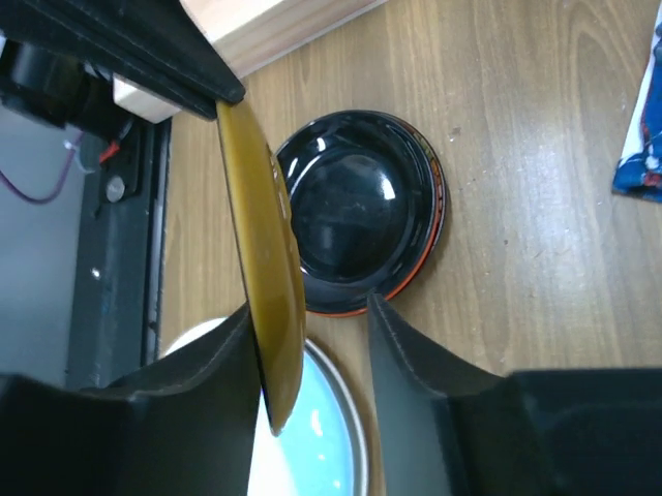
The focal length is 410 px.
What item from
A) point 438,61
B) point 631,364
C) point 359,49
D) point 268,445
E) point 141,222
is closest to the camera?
point 268,445

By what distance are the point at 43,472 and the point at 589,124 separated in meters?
0.304

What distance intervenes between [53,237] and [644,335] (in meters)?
0.631

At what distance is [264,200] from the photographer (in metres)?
0.118

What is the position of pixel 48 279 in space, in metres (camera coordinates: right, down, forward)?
(-0.371, 0.038, 0.521)

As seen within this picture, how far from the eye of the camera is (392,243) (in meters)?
0.275

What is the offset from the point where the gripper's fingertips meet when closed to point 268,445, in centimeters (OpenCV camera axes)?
(-1.0, 3.0, -4.7)

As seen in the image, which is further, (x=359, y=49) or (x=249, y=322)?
(x=359, y=49)

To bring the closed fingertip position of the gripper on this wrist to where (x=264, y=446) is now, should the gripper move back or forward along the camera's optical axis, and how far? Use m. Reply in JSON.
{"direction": "back", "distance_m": 0.054}

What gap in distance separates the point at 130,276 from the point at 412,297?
318 mm

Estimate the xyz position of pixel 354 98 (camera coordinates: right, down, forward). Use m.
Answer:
(0.017, -0.128, 0.342)

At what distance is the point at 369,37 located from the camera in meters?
0.346

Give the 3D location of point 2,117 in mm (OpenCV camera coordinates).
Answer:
(-551, -221, 668)

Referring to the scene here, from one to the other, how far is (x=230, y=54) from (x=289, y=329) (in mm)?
345

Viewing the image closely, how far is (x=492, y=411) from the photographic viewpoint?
0.032 m

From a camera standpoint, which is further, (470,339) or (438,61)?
(438,61)

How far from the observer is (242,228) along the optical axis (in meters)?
0.109

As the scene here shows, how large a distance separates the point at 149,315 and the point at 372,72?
327 millimetres

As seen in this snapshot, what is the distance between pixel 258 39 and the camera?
0.367 meters

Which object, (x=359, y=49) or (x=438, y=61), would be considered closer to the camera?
(x=438, y=61)

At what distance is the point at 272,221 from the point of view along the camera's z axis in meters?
0.119

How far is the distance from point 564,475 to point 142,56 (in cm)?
11.7

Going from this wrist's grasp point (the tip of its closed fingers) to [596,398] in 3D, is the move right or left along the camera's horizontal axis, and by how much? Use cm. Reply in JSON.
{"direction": "right", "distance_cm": 2.7}

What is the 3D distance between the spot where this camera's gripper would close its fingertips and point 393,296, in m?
0.129

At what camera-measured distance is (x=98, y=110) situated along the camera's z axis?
0.437 meters

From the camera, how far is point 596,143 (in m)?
0.249

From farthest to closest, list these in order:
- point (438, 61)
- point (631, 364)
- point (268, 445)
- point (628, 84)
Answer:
1. point (438, 61)
2. point (628, 84)
3. point (631, 364)
4. point (268, 445)
